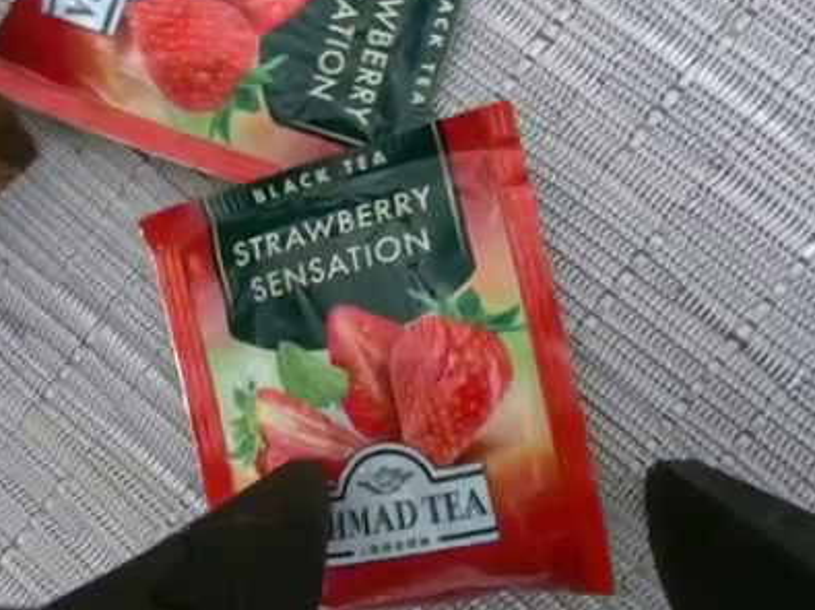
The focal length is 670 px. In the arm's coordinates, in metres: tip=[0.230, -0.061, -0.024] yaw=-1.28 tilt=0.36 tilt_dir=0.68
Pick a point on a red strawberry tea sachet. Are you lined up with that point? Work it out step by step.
Red strawberry tea sachet: pixel (386, 367)
Going straight down, the gripper lands at: (488, 475)
Offset right in the image ≈ -0.017 m
Offset up in the image ≈ 0.018 m
Image right, in the arm's axes = (cos(yaw), sin(yaw)) = (cos(-1.28), sin(-1.28)) = (0.287, -0.958)
Image up, in the arm's axes = (-sin(yaw), cos(yaw)) = (0.958, 0.287)
Move = offset right × image right + offset up × image up = -0.017 × (0.287, -0.958) + 0.018 × (0.958, 0.287) = (0.012, 0.021) m
Target = tip + move = (0.230, -0.061) + (0.012, 0.021) = (0.242, -0.040) m
Distance to move = √(0.012² + 0.021²) = 0.024 m
Lined up (within 0.02 m)? 0.024 ≥ 0.02, so no
